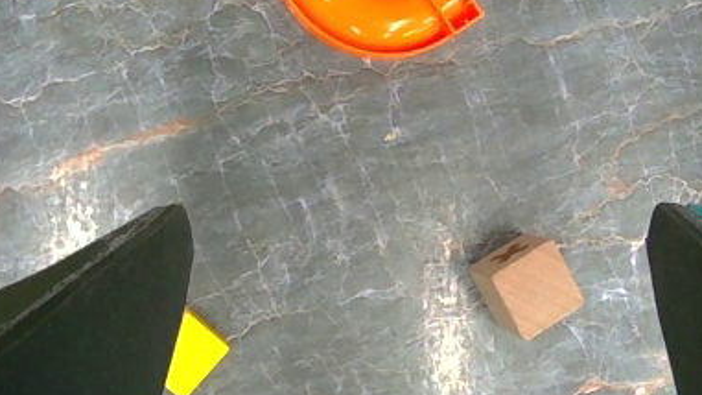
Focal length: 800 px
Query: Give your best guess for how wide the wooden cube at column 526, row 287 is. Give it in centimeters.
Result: 3.6 centimeters.
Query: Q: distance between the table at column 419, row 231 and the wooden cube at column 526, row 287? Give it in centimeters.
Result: 5.0 centimeters.
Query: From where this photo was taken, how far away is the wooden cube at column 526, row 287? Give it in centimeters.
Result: 31.4 centimeters.
